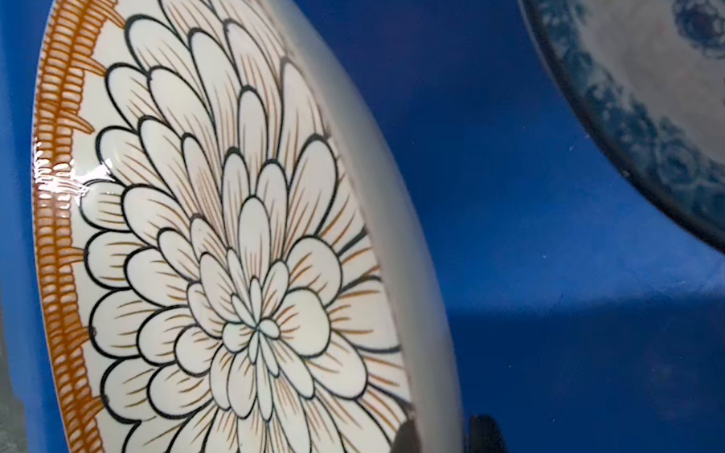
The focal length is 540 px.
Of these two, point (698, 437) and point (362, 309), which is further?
point (698, 437)

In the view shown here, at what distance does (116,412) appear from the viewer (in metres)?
0.226

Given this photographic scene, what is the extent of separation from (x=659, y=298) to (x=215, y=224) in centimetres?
15.7

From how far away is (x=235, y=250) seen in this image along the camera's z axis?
0.603 ft

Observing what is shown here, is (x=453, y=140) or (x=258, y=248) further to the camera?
(x=453, y=140)

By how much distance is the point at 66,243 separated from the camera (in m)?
0.226

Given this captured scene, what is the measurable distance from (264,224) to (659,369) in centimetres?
14.6

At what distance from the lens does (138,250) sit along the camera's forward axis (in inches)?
8.54

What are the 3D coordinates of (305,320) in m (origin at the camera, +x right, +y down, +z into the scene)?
(-0.014, 0.023, 0.160)

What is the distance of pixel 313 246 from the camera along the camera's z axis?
0.488 ft

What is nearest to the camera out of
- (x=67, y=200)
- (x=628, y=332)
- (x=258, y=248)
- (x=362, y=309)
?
(x=362, y=309)

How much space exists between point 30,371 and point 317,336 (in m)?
0.144

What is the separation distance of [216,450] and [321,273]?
9.3 cm

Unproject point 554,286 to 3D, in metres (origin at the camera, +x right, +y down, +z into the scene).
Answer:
(0.076, 0.022, 0.208)

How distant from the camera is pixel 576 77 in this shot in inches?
3.07

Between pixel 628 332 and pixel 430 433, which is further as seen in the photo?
pixel 628 332

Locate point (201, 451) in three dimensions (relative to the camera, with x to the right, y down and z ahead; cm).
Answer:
(-5.3, 7.2, 21.3)

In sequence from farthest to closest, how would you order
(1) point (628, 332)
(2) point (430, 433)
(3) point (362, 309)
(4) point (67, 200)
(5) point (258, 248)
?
(4) point (67, 200)
(1) point (628, 332)
(5) point (258, 248)
(3) point (362, 309)
(2) point (430, 433)

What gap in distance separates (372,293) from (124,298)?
127mm

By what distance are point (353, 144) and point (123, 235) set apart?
6.45 inches

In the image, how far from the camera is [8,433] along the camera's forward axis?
0.463 m

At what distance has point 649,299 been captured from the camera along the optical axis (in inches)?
7.38

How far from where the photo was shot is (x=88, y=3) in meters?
0.171
